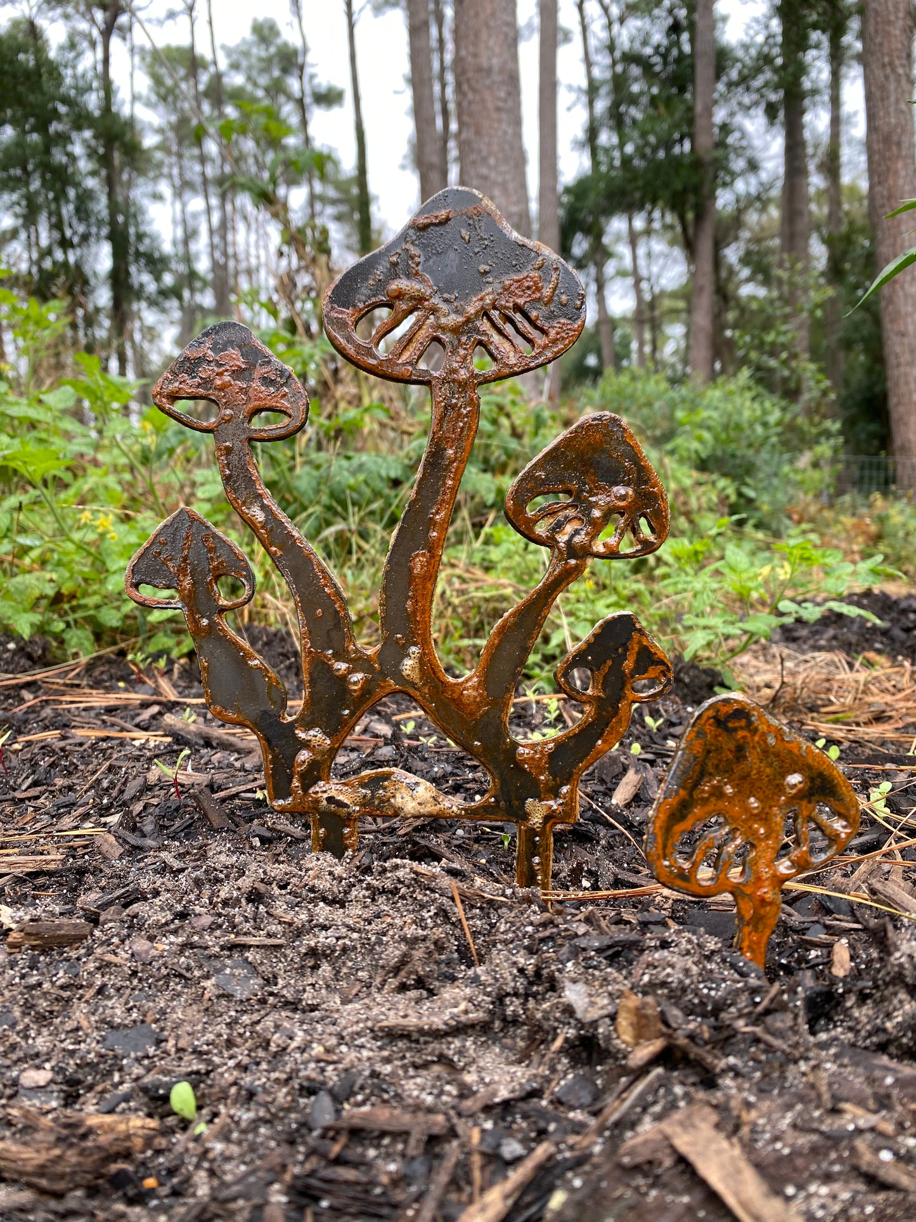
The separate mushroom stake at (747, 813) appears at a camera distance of 0.340 metres.
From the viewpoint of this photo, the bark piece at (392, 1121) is 0.293 metres away.
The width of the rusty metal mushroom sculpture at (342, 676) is 0.178 metres.
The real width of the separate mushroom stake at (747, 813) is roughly 0.060 metres.
